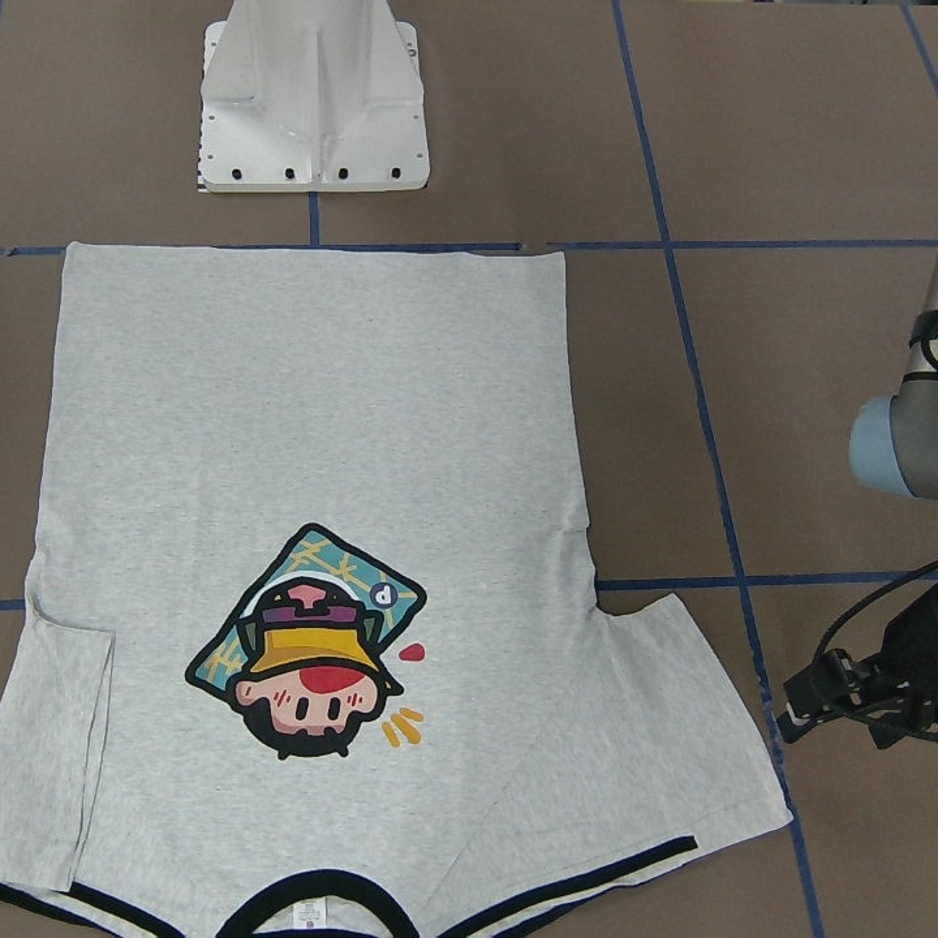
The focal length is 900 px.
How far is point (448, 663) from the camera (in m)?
0.809
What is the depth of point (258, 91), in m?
1.043
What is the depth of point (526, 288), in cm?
98.4
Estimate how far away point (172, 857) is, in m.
0.730
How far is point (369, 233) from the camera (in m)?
1.013
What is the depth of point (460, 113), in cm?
109.0
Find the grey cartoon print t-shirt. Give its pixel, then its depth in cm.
(315, 636), 81.1 cm
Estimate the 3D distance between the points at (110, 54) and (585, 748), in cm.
97.6
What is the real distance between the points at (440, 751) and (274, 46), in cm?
73.1
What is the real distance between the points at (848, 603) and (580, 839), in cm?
34.5
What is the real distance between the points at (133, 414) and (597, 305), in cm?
50.6
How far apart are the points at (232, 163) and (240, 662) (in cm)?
56.7
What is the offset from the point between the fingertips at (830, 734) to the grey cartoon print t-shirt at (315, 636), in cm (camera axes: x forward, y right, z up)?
7.6, -42.6, 6.6
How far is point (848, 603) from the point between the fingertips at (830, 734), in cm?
16.3
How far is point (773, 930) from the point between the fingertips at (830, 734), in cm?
16.4
